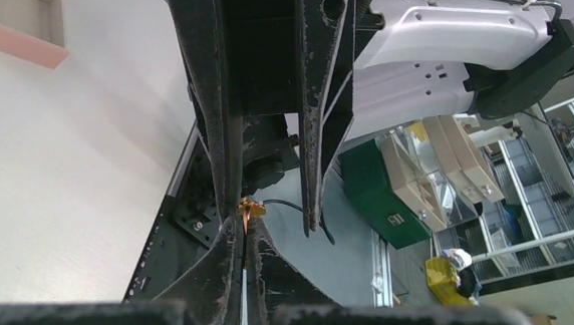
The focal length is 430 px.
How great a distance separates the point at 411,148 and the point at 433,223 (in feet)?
0.542

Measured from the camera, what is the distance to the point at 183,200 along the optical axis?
1.686 ft

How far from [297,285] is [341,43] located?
0.415ft

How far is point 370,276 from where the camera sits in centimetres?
89.3

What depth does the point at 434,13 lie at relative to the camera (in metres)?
0.347

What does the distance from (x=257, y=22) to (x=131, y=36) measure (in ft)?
1.453

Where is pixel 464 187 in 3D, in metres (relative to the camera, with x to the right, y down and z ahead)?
(0.352, 0.050, 0.893)

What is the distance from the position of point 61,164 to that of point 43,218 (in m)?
0.061

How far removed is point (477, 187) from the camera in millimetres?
893

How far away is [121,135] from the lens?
484mm

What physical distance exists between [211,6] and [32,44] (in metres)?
0.337

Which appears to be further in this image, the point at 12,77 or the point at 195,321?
the point at 12,77

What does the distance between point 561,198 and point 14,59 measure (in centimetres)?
396.1

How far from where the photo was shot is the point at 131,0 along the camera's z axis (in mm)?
599

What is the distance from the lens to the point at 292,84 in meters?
0.205

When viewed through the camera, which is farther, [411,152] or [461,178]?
[411,152]

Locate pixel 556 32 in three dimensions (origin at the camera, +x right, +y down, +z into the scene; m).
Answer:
(0.233, -0.113, 0.396)

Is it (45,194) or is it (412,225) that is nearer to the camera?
(45,194)

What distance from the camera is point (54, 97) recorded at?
1.402 feet

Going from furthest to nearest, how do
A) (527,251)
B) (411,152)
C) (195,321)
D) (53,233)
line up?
(527,251) → (411,152) → (53,233) → (195,321)

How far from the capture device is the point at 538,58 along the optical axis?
0.405 metres

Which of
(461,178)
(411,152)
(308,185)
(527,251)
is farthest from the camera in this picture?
(527,251)

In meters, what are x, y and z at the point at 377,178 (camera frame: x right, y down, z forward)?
(0.189, 0.033, 0.927)
